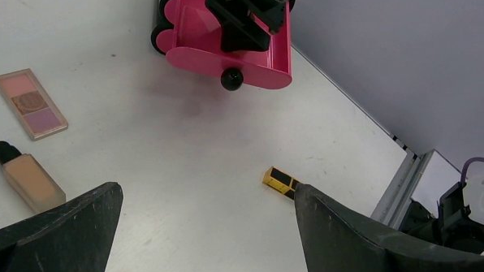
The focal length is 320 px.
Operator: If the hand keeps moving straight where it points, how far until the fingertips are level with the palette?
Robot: Moving straight along its axis, the tool tip reaches the level of the palette after 24.8 cm.
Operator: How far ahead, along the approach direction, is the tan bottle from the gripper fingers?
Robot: The gripper's remaining advance to be level with the tan bottle is 11.2 cm.
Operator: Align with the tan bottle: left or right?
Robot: To center on the tan bottle, the arm must translate left.
